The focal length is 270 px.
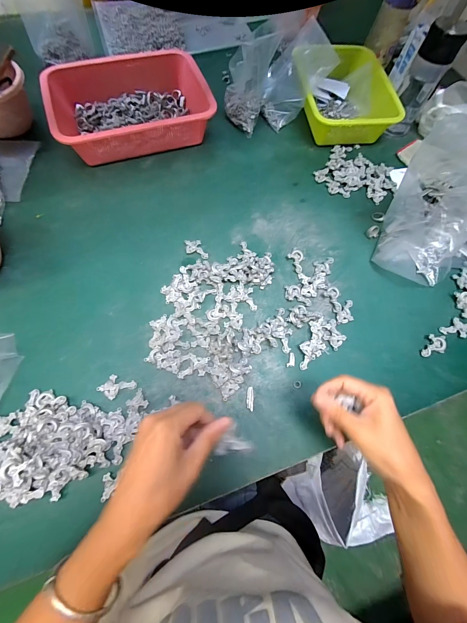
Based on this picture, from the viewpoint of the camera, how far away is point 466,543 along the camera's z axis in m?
1.066

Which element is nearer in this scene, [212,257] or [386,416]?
[386,416]

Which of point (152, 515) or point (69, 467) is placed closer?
point (152, 515)

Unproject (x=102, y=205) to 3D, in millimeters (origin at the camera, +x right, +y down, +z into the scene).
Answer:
(-249, -201, 520)

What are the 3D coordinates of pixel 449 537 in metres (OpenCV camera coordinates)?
(0.205, 0.213, 0.258)

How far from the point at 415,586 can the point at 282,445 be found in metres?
0.181

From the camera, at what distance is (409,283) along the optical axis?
1.578ft

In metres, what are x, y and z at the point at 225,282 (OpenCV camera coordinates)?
(-0.014, -0.049, 0.460)

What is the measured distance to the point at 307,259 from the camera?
49.2cm

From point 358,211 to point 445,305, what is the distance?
23.5cm

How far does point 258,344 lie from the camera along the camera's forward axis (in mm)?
415

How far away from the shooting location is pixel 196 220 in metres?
0.513

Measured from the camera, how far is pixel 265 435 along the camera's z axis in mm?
378

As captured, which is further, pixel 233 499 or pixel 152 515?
pixel 233 499

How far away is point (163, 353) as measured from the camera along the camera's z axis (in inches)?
15.95

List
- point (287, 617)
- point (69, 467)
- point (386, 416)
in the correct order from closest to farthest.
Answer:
point (287, 617)
point (386, 416)
point (69, 467)

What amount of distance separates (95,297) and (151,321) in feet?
0.367

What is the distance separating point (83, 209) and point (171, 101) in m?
0.331

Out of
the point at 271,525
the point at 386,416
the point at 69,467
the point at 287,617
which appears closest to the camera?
the point at 287,617

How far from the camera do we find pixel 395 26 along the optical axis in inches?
26.06

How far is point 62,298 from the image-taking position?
17.69 inches

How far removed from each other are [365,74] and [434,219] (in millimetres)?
427

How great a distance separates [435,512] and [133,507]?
272mm
